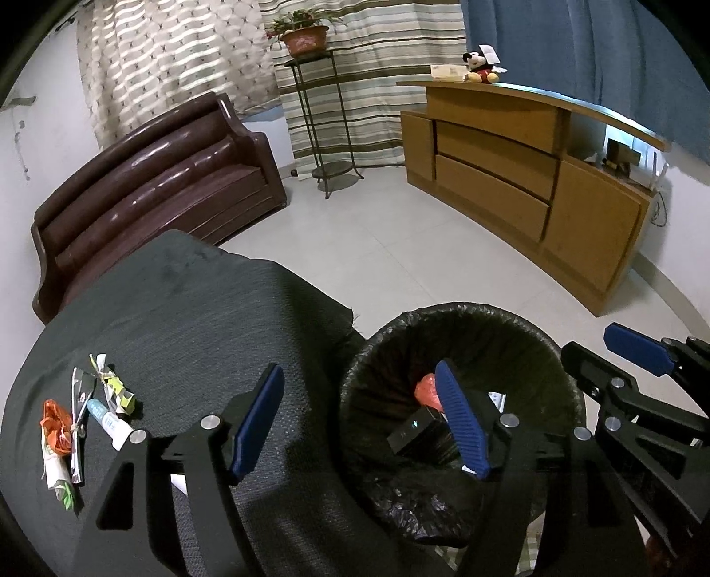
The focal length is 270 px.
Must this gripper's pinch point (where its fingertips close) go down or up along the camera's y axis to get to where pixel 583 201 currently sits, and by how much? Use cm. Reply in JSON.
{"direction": "up", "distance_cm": 33.5}

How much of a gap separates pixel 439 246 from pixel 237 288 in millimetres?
1046

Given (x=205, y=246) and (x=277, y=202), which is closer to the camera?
(x=205, y=246)

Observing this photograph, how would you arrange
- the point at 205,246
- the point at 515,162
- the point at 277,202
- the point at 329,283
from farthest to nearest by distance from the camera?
the point at 277,202 → the point at 329,283 → the point at 515,162 → the point at 205,246

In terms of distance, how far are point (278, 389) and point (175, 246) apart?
0.386 m

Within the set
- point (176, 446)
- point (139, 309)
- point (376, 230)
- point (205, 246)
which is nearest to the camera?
point (176, 446)

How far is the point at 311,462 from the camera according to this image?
0.367 ft

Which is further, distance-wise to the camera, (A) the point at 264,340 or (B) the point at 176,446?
(A) the point at 264,340

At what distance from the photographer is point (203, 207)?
1308 mm

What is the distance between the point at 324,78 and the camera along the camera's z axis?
1342 mm

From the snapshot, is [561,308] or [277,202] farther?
[277,202]

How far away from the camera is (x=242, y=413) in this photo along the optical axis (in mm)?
77

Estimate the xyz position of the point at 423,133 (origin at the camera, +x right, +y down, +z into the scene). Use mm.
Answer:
(321, -830, 1165)

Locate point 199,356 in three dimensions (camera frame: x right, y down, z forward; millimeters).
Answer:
(-112, 40, 165)

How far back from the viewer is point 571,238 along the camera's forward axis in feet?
2.312

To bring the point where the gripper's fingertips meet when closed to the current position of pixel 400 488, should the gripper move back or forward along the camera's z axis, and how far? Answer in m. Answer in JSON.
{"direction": "forward", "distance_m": 0.048}

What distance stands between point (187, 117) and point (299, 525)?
87.11 inches

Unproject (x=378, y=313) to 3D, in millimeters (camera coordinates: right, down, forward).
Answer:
(65, 51, 938)

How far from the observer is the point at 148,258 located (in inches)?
13.70

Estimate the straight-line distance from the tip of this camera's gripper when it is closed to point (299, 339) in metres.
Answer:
0.063

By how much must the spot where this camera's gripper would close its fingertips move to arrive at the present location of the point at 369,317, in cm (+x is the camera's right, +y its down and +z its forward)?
(3.5, 2.8, 80.4)

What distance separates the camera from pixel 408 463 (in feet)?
0.760

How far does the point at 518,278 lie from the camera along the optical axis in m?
0.916

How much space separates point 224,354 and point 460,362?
0.272m

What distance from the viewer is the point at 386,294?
99.5 centimetres

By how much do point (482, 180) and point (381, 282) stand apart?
619 mm

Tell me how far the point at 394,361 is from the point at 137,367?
255mm
